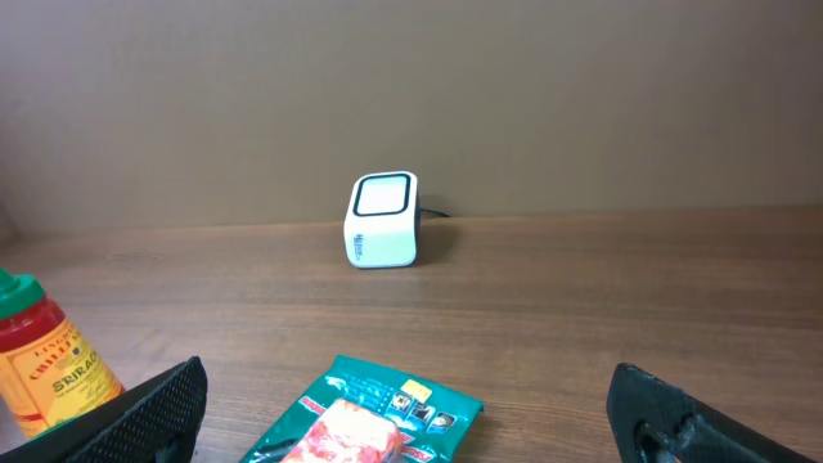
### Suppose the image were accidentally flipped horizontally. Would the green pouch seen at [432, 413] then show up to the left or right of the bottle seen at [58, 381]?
left

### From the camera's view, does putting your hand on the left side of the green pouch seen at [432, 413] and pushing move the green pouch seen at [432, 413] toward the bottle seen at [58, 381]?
no

